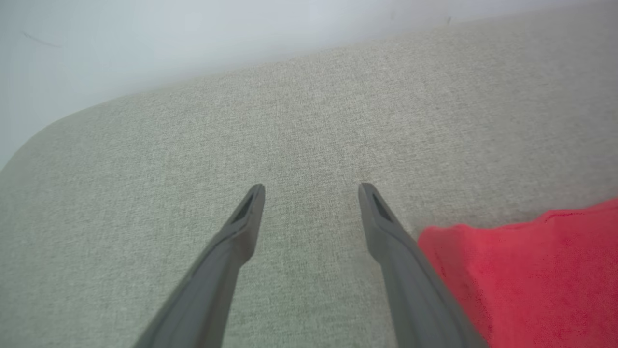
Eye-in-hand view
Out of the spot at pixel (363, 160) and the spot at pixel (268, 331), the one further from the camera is the spot at pixel (363, 160).
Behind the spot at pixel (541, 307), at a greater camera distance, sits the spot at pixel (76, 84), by 8.4 inches.
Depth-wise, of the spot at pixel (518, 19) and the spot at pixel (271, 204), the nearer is the spot at pixel (271, 204).
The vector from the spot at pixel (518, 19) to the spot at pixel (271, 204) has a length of 10.4 inches.
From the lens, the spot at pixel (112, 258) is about 5.5 inches away.
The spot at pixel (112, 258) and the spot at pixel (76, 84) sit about 12.9 inches from each other.
